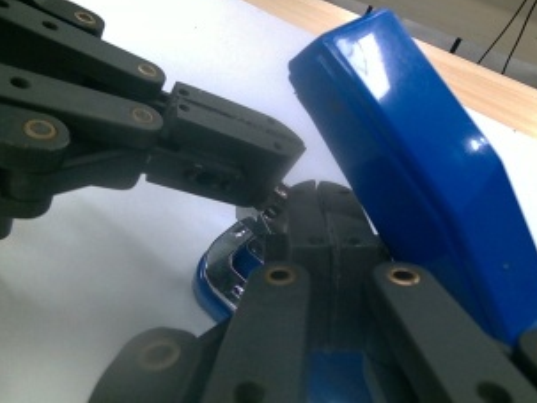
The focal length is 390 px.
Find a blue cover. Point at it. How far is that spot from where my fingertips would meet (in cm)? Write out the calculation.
Where the fingertips would meet: at (313, 211), depth ≈ 11.2 cm
Blue cover: at (415, 155), depth ≈ 6.7 cm
Forward = object depth - fingertip depth = 6.7 - 11.2 = -4.5 cm
Right of the fingertips ≈ 1.4 cm
Down from the fingertips ≈ -1.2 cm
Straight-line distance = √(forward² + right² + down²) = √((-4.5)² + 1.4² + (-1.2)²) = 4.9 cm
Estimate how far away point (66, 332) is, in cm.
12.8
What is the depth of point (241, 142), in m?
0.103
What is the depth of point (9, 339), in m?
0.126
